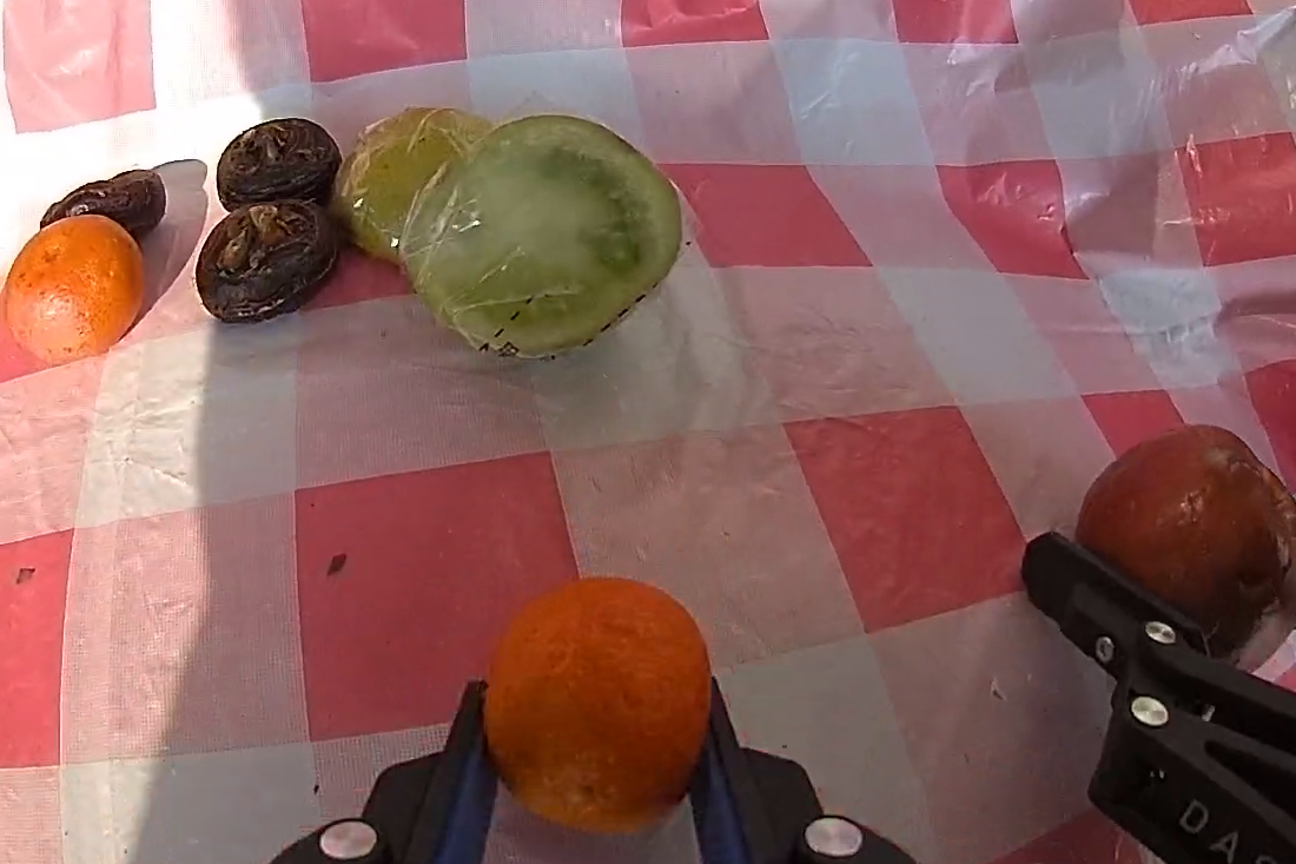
Prompt: Measuring in pixels up from the bottom edge of the photo, is the plastic-wrapped green half fruit at (544, 235) at a lesser height than the mandarin at (595, 701)?
Response: no

Prompt: Would the mandarin at (595, 701) lead if the mandarin at (595, 701) and the plastic-wrapped green half fruit at (544, 235) got reeled in toward the camera together?
Response: yes

